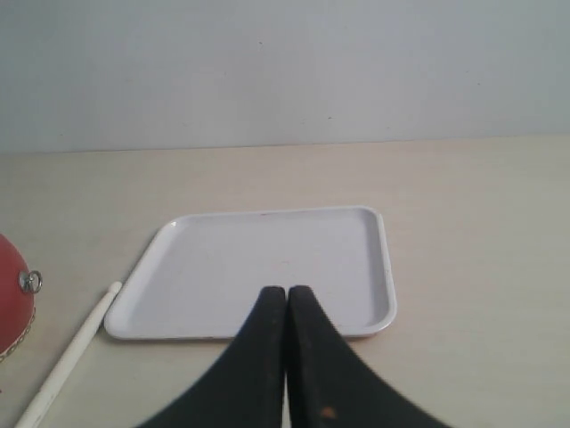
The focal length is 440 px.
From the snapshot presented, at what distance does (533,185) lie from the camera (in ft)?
1.716

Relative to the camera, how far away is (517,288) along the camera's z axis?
38.2 centimetres

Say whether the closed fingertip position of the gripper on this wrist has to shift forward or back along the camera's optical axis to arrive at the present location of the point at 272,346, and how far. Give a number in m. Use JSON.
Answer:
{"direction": "back", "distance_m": 0.035}

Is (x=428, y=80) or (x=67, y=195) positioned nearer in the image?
(x=428, y=80)

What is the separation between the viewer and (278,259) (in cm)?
45.6

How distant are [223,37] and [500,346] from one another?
1.757 ft

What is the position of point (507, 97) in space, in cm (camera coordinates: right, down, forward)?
(31.1, -13.7, 61.5)

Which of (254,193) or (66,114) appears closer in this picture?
(254,193)

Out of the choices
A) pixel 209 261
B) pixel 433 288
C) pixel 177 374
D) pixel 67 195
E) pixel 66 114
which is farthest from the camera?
pixel 66 114

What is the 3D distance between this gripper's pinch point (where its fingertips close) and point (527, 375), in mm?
272

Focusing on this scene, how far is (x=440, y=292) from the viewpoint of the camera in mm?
390

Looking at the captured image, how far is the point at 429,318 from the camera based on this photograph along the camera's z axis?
1.198ft

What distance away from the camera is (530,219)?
46.5cm

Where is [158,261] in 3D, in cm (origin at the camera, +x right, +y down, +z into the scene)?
(-13.6, 7.1, 48.2)

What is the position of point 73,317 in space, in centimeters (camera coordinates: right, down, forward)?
(-20.2, 11.7, 42.6)

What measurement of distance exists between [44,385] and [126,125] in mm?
509

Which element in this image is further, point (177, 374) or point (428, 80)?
point (428, 80)

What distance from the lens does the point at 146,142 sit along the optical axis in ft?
2.575

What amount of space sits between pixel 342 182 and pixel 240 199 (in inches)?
5.47

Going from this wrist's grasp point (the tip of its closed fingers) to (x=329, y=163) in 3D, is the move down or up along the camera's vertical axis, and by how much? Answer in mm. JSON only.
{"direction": "up", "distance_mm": 82}

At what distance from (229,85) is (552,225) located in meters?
0.478

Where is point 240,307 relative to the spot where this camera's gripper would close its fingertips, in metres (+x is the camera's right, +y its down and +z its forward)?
(-0.040, 0.068, 0.283)

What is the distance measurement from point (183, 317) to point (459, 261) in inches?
10.37

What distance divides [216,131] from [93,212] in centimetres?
24.0

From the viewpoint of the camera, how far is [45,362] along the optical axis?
38.2 cm

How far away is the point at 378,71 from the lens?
24.89 inches

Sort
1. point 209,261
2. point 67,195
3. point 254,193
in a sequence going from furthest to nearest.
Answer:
point 67,195
point 254,193
point 209,261
